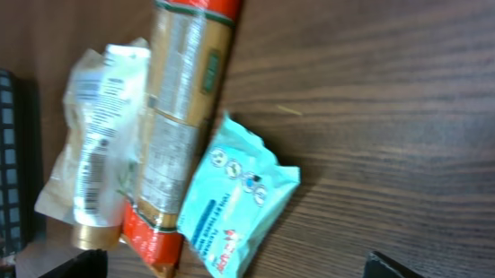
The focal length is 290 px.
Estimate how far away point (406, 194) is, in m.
0.16
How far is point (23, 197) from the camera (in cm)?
56.2
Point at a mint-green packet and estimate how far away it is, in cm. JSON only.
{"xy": [242, 187], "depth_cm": 19.9}
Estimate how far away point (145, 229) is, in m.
0.27
